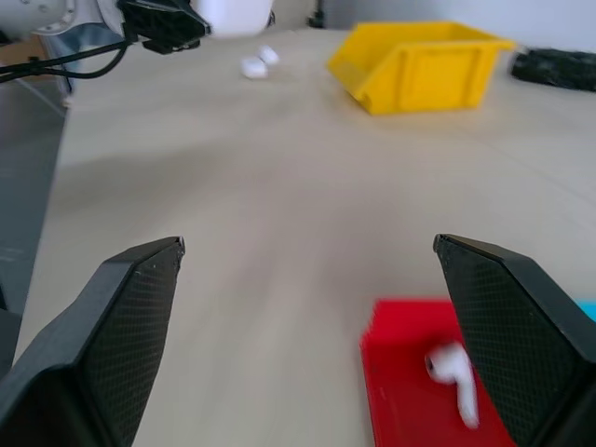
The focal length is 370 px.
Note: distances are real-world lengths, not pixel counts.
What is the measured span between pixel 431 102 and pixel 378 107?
6.9 centimetres

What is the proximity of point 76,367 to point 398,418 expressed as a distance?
145 mm

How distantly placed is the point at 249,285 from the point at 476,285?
15.6 cm

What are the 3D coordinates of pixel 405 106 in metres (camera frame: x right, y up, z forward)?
(0.134, 0.137, 0.433)

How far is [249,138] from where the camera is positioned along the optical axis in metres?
0.38

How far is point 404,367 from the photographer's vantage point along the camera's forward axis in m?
0.18

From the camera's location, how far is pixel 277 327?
19.9 centimetres

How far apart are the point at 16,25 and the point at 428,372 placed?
34.8cm

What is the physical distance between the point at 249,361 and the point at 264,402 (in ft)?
0.07

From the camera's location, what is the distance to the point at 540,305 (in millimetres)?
64

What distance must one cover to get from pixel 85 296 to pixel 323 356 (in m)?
0.14

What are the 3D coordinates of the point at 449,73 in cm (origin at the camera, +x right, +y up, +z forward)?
(18.1, 17.1, 42.0)

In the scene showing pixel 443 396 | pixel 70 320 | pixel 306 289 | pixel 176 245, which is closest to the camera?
pixel 70 320

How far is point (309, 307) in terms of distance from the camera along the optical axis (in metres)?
0.21

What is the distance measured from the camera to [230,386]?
172 mm

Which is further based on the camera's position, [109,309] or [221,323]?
[221,323]

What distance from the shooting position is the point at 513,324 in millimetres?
69

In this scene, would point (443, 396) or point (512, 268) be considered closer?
point (512, 268)

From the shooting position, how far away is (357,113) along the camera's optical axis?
43.8 cm

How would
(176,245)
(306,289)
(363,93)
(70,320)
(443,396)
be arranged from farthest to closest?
(363,93)
(306,289)
(443,396)
(176,245)
(70,320)

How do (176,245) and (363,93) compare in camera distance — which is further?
(363,93)

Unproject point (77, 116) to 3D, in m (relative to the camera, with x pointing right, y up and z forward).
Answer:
(-0.244, 0.119, 0.413)

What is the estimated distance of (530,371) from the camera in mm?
64
